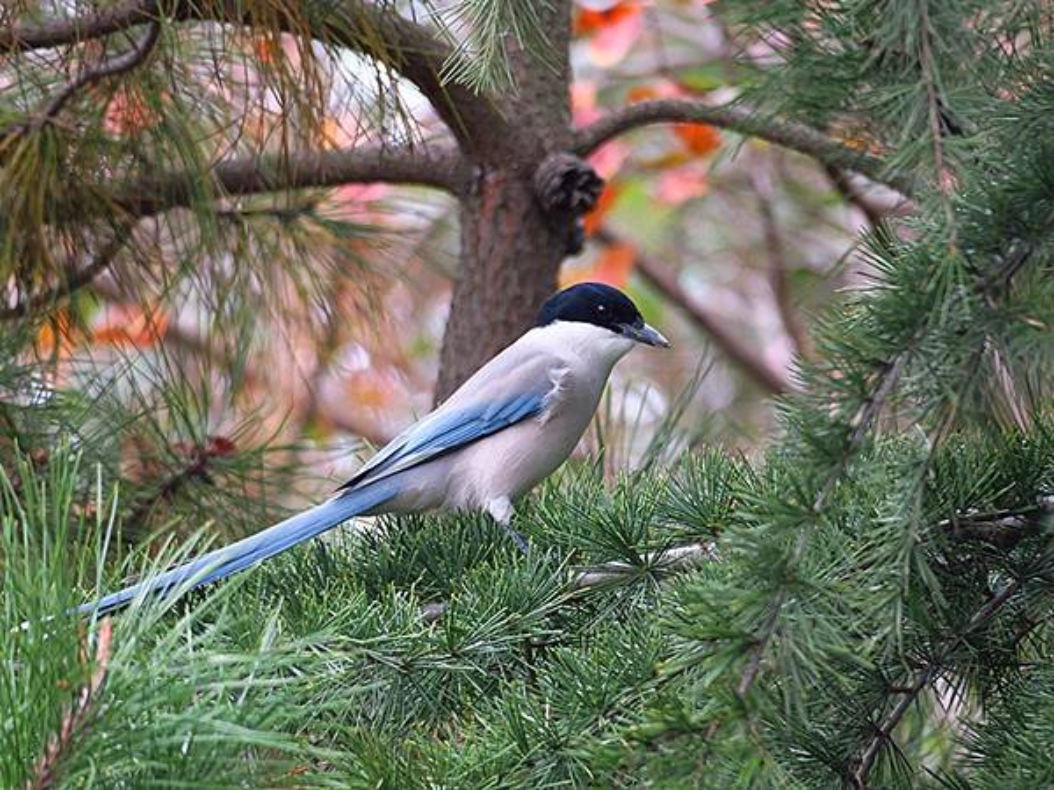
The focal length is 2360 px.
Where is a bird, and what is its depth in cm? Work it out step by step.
Location: (459, 441)
Edge pixels: (95, 615), (654, 330)
Size in pixels = √((654 - 95)² + (615 - 330)²) = 627 px
Actual size ≈ 33.0 cm
Distance = focal length × actual size / size in pixels = 2360 × 33.0 / 627 = 124.2 cm
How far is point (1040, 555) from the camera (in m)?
0.932
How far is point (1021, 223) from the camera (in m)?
0.835
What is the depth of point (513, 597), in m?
0.957
